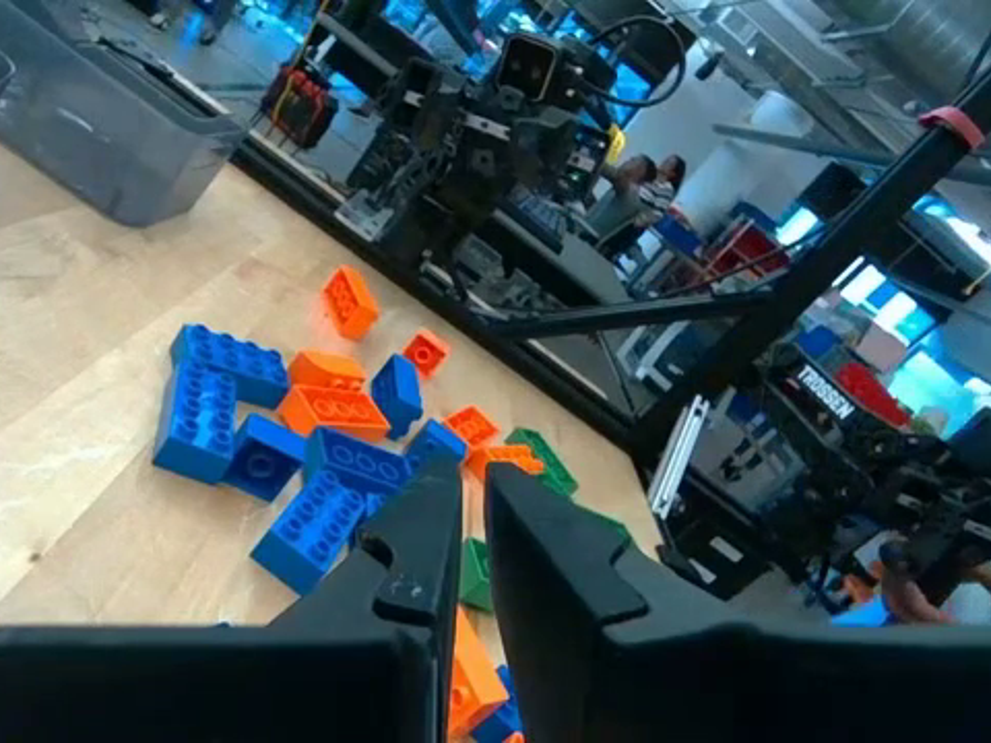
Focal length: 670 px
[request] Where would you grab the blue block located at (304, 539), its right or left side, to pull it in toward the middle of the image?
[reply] right
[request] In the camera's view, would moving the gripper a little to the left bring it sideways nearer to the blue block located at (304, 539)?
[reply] yes
